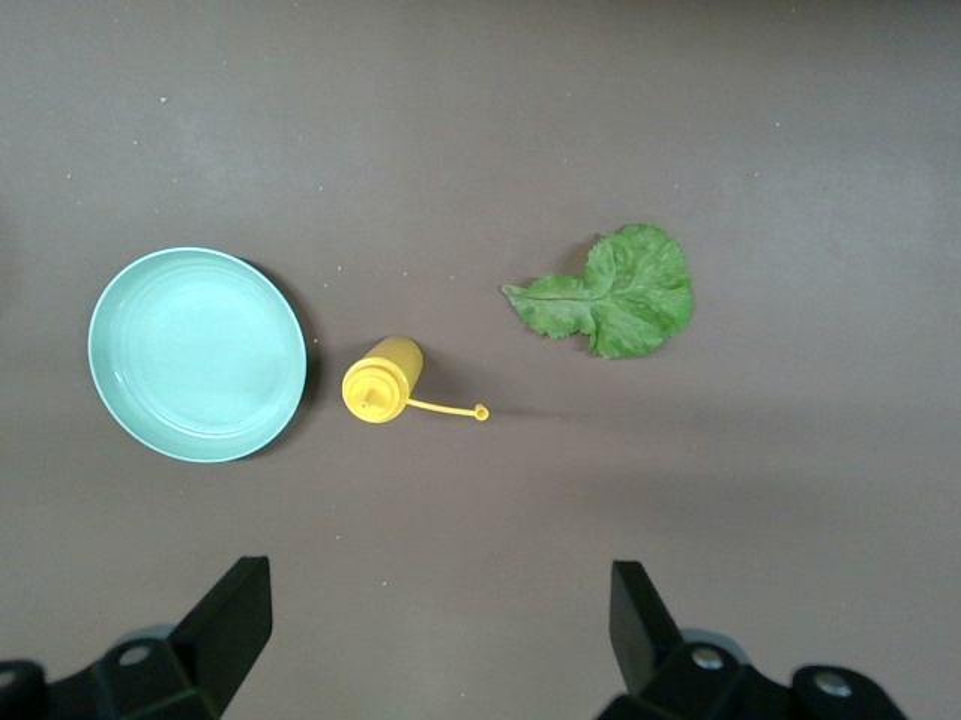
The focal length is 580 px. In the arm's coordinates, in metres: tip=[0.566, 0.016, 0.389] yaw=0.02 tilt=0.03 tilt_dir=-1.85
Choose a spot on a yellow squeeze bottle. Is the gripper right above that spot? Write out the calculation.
Yellow squeeze bottle: pixel (382, 378)
Where the gripper would land: (472, 366)
Offset right in the image ≈ -0.059 m
Offset up in the image ≈ 0.015 m (measured parallel to the ground, though from here the point appears below the landing spot)
Image right, in the arm's axes = (cos(yaw), sin(yaw)) = (cos(0.02), sin(0.02)) = (1.000, 0.020)
Image up, in the arm's axes = (-sin(yaw), cos(yaw)) = (-0.020, 1.000)
Move = offset right · image right + offset up · image up = -0.059 · (1.000, 0.020) + 0.015 · (-0.020, 1.000) = (-0.059, 0.014) m
Target = tip + move = (0.566, 0.016) + (-0.059, 0.014) = (0.507, 0.030) m
Distance to move = √((-0.059)² + 0.014²) = 0.061 m
Lined up (within 0.02 m)? 0.061 ≥ 0.02, so no
